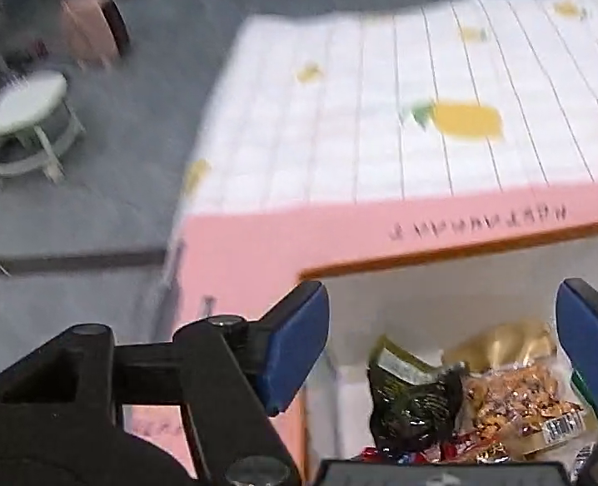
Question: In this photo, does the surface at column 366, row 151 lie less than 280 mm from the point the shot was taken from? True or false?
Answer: false

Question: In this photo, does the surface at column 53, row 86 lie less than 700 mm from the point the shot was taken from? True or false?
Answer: false

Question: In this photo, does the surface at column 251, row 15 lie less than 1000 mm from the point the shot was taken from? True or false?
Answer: false

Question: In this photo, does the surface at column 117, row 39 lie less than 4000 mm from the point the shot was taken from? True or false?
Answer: true

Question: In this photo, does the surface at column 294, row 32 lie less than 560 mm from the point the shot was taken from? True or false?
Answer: false

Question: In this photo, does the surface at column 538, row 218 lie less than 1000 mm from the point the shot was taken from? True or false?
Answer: true

